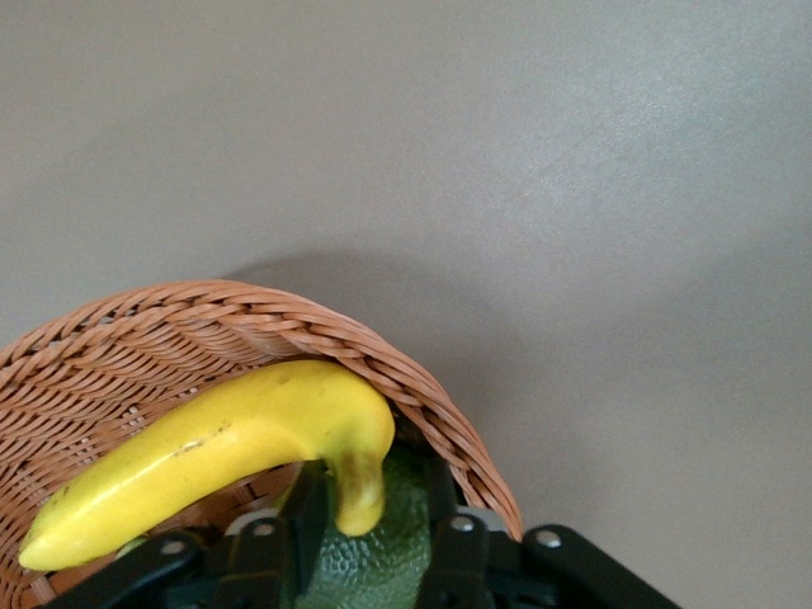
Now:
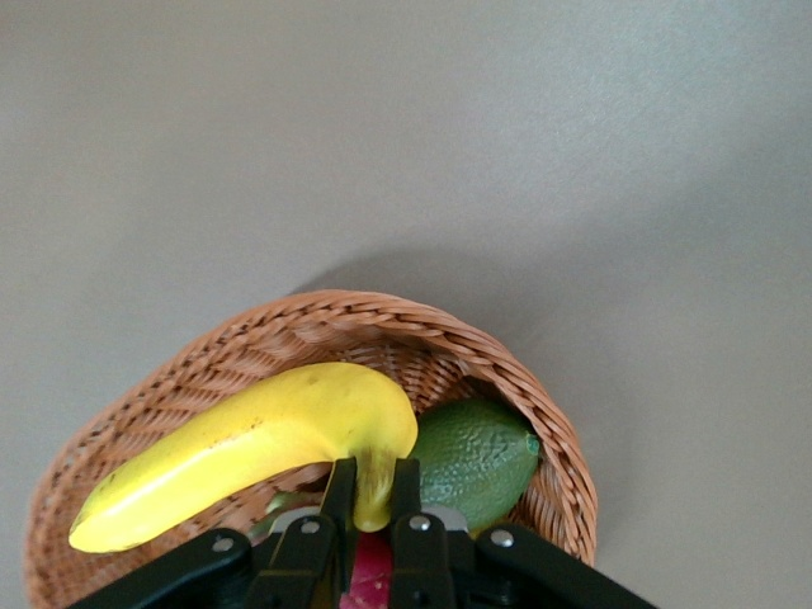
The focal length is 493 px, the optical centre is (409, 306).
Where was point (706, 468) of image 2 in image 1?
[712, 525]
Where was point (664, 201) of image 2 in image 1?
[685, 185]
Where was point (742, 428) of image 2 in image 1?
[761, 477]
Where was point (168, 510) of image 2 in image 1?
moved
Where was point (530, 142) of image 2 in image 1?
[531, 99]
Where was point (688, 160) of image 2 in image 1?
[717, 138]
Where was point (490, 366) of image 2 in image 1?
moved
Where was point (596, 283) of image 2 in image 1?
[596, 278]
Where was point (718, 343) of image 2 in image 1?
[738, 366]
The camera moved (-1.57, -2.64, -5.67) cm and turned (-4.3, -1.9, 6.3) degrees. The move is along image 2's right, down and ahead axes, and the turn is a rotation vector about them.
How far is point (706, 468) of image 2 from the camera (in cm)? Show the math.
In image 1: (712, 525)
Lens distortion: small
Without the rotation = (712, 525) rotated by (4.3, 1.9, -6.3) degrees = (746, 452)
Disparity in x = 746 - 706 = 40 px
Pixels from centre = 746 - 409 = 337 px
Depth = (focal length · move right - pixels from centre · move ahead) / disparity = (493 · (-1.57) - 337 · (-5.67)) / 40 = (-774.01 - (-1910.79)) / 40 = 1136.78 / 40 = 28.4 cm
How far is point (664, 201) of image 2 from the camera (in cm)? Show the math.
In image 1: (685, 185)
Lens distortion: small
Without the rotation = (685, 185) rotated by (4.3, 1.9, -6.3) degrees = (696, 110)
Disparity in y = 110 - 201 = -91 px
Pixels from centre = 110 - 306 = -196 px
Depth = (focal length · move down - pixels from centre · move ahead) / disparity = (493 · (-2.64) - (-196) · (-5.67)) / (-91) = (-1301.52 - 1111.32) / (-91) = -2412.84 / (-91) = 26.5 cm
